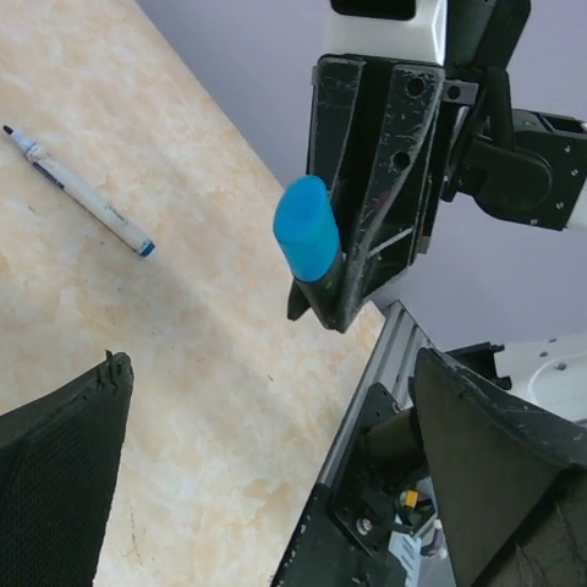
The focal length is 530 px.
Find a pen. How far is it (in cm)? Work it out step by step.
Location: (45, 164)
Edge pixels: (3, 128), (152, 250)
Size in the image = sqrt((152 - 3)**2 + (250 - 128)**2) = 193 px
Real size ~ 13.9 cm
Depth = focal length * real size / size in the image = 530 * 13.9 / 193 = 38.2 cm
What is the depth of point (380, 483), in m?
0.479
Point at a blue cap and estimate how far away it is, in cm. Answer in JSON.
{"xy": [305, 220], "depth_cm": 17.0}
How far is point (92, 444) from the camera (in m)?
0.113
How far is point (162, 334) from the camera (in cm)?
40.2
